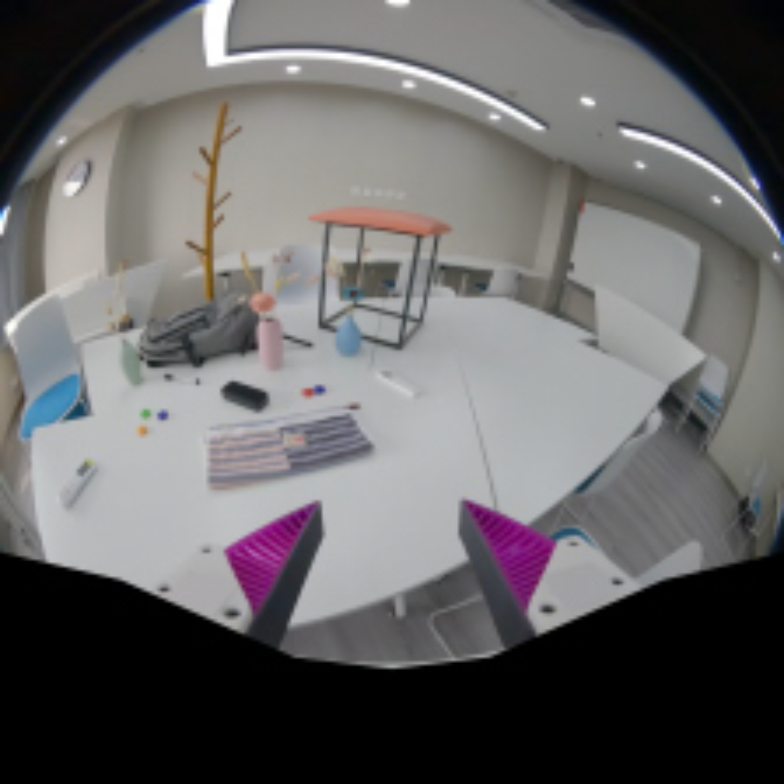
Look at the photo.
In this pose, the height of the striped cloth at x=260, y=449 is 0.019 m.
